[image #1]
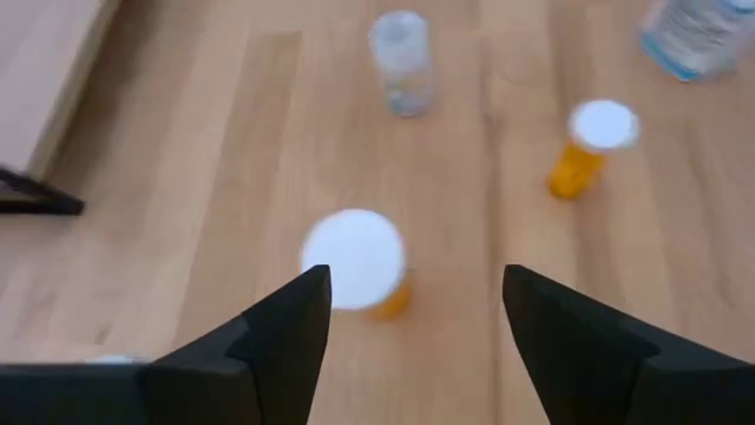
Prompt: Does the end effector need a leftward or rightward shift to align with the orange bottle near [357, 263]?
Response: left

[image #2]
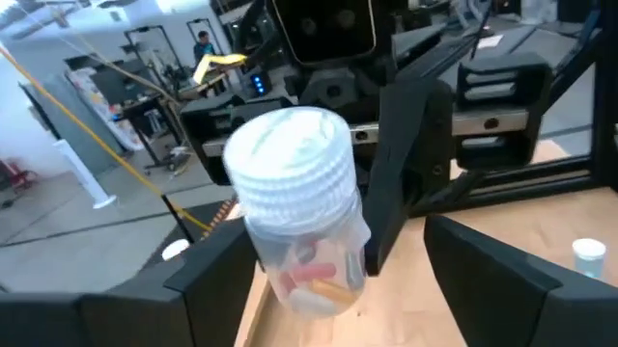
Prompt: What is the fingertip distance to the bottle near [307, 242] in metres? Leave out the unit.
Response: 0.034

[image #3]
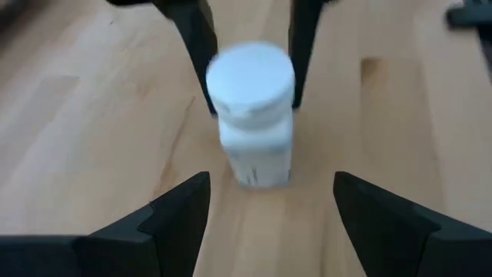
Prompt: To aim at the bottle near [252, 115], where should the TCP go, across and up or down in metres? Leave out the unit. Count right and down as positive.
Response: -0.008, -0.032

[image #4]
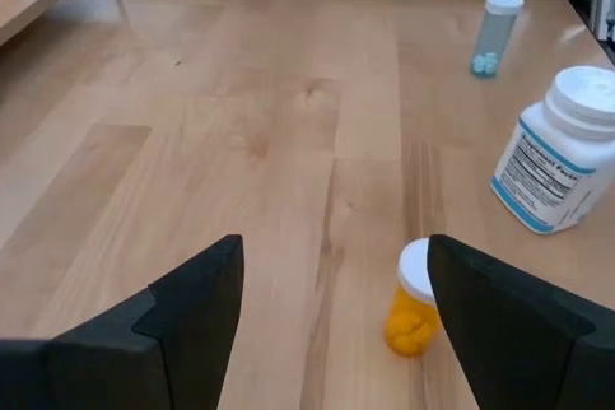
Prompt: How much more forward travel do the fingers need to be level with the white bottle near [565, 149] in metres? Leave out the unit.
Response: 0.098

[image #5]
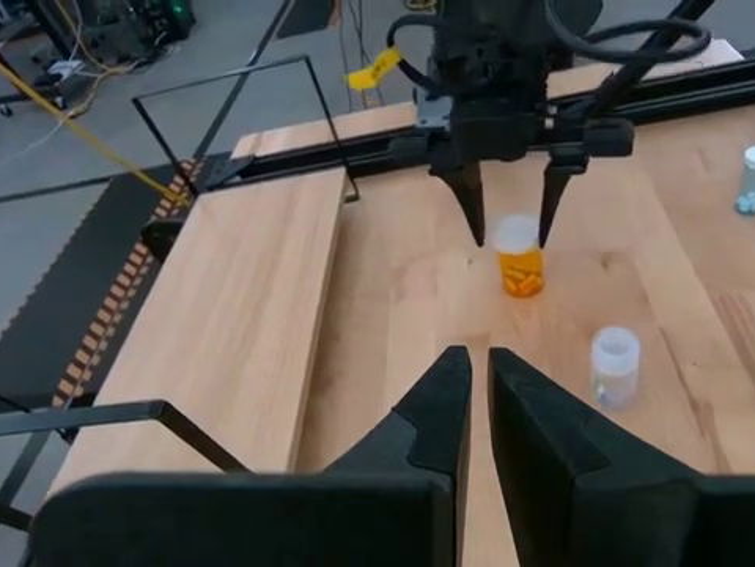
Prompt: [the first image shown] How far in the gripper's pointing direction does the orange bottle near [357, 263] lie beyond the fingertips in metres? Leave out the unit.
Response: 0.049

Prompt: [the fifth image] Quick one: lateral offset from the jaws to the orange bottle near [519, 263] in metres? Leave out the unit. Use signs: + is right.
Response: +0.067

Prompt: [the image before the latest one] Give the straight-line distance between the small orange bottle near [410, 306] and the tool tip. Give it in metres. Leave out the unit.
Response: 0.071

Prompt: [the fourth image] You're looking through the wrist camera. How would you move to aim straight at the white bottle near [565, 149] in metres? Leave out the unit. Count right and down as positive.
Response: +0.122, -0.004

